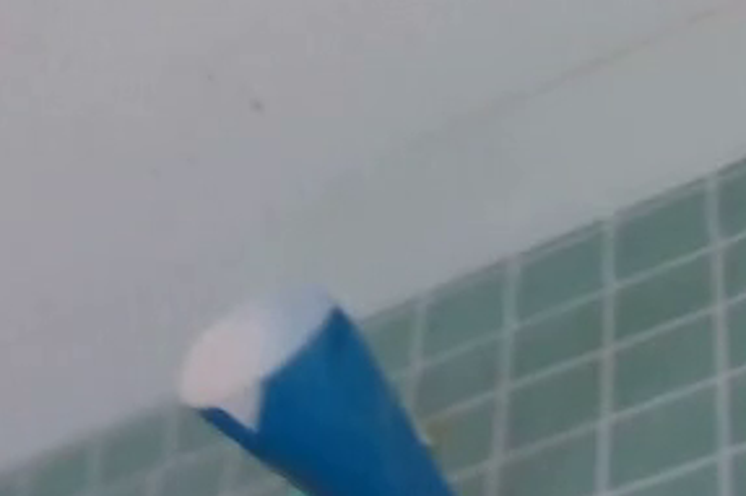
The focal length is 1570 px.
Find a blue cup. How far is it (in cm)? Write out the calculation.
Position in the image: (279, 375)
Opposite edges: (294, 484), (392, 387)
Apparent span = sqrt((392 - 294)^2 + (484 - 387)^2) = 138 px
Real span ≈ 4.4 cm
Distance = focal length * real span / apparent span = 1570 * 4.4 / 138 = 50.1 cm
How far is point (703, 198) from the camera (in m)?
0.664
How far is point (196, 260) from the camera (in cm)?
73.7
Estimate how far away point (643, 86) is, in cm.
65.7
